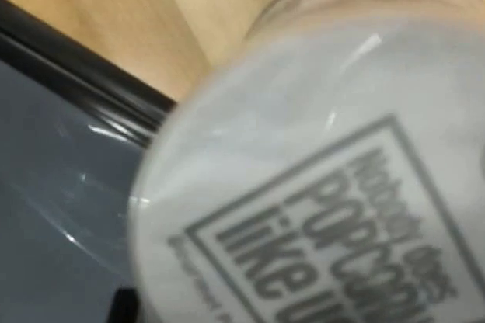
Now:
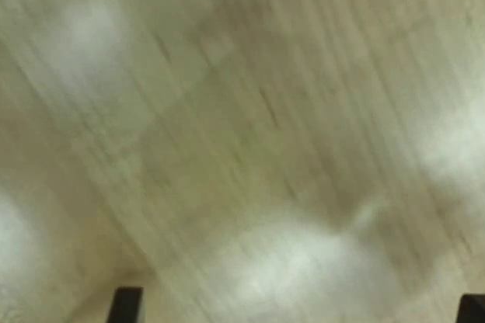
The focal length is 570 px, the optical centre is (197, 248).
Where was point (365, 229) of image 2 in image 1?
out of view
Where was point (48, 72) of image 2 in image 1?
out of view
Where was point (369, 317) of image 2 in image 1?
out of view
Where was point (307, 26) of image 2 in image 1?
out of view
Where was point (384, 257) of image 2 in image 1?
out of view
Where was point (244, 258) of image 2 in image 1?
out of view
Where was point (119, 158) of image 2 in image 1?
out of view
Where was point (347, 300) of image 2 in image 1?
out of view
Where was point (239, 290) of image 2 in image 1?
out of view
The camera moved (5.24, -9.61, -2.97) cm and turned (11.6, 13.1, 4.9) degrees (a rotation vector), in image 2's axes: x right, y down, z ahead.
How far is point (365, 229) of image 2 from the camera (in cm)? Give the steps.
In image 1: out of view, so can't triangulate
Estimated depth ~ 16.9 cm
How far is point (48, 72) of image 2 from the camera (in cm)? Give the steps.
In image 1: out of view, so can't triangulate
Estimated depth ~ 15.2 cm
